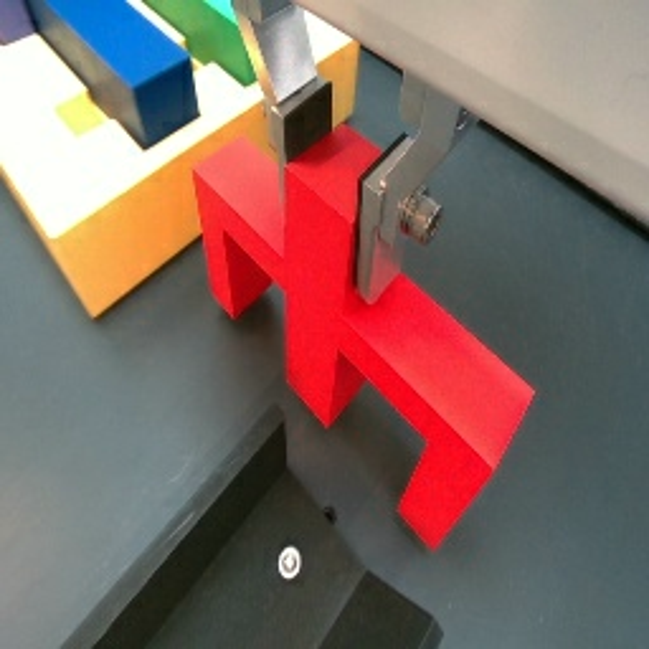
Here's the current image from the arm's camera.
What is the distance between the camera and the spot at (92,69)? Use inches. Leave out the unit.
9.0
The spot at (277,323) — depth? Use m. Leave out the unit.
0.237
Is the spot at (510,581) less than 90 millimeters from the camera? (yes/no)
No
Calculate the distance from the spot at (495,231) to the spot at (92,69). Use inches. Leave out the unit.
10.7
